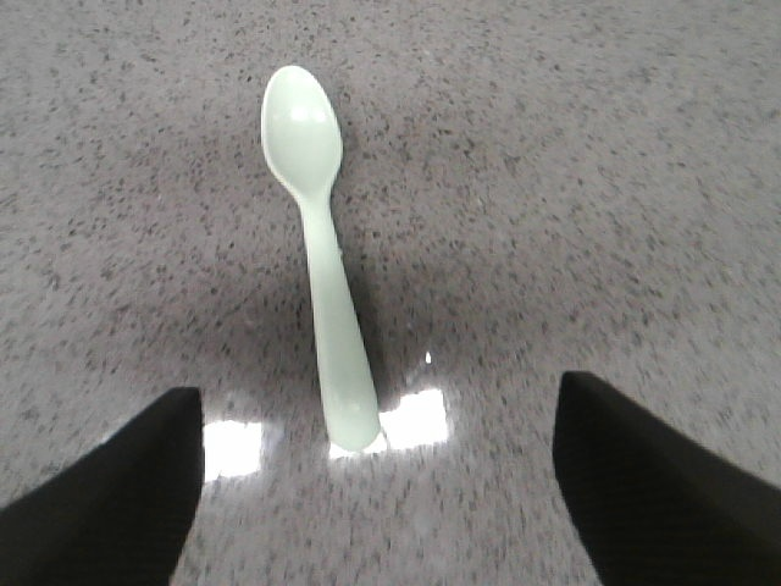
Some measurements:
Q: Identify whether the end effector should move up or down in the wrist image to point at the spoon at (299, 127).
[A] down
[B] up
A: [B] up
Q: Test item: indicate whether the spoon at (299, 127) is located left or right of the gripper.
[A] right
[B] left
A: [B] left
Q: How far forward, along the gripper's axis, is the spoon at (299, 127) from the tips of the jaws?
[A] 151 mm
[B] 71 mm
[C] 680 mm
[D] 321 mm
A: [A] 151 mm
